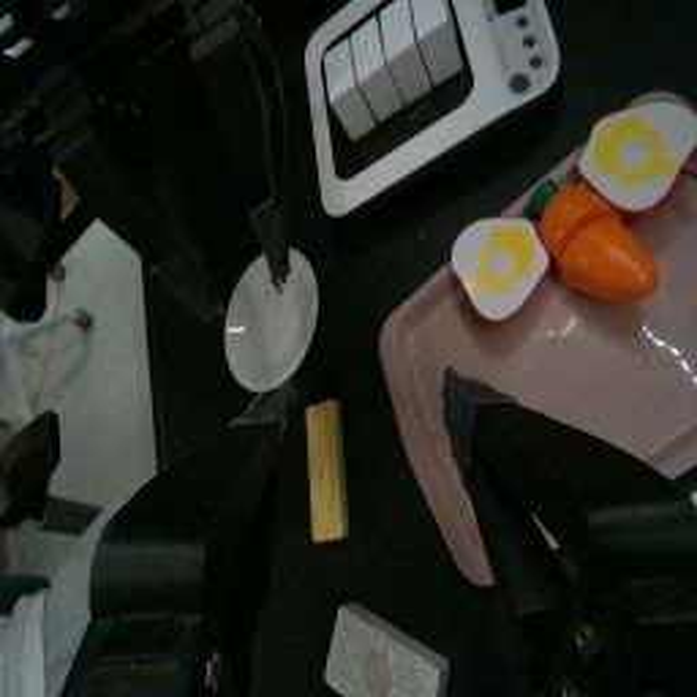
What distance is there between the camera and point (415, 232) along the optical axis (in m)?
0.328

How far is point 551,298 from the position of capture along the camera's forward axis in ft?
0.867

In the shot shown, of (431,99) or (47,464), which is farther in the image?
(47,464)

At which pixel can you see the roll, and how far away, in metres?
(374, 654), 0.257 metres

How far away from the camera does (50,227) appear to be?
1.953ft

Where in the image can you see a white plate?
(268, 322)

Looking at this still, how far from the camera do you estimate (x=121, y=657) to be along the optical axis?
0.067 meters

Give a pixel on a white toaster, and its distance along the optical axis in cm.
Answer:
(423, 83), 30.6 cm

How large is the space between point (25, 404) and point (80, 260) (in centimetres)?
55.8

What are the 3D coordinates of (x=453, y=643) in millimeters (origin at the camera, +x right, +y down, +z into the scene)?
(63, 131, 252)

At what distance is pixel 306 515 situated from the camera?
0.322m

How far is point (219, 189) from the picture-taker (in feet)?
1.542

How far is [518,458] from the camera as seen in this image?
0.095 meters

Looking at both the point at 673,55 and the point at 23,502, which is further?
the point at 23,502

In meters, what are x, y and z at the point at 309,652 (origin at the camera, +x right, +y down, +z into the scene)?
(-0.027, 0.158, 0.296)

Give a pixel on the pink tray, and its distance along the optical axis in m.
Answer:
(586,355), 0.248 m

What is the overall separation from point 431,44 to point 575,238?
139 mm

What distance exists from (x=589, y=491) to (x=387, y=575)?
22.5cm

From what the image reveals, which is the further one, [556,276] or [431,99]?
[431,99]

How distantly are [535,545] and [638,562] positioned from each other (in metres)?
0.040

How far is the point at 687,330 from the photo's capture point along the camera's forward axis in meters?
0.226
